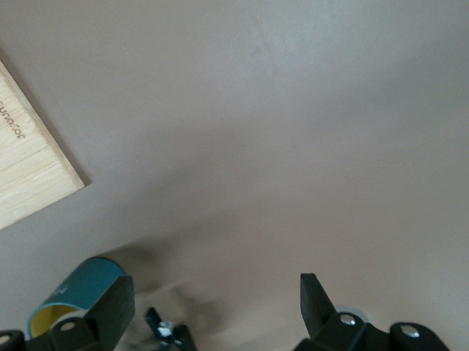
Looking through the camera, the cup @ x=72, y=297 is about 324 millimeters away.
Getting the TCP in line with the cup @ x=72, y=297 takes 176 millimeters left and 98 millimeters down.
